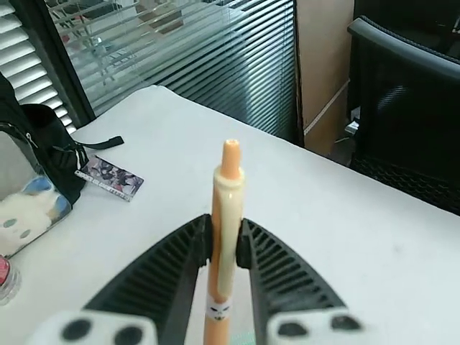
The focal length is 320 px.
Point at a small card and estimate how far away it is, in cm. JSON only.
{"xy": [110, 176], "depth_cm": 53.9}
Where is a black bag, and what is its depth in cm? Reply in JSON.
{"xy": [36, 144], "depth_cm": 44.8}
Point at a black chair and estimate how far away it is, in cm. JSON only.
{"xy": [410, 116], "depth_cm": 56.1}
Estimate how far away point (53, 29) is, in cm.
57.8
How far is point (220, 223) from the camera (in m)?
0.129
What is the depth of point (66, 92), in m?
0.639
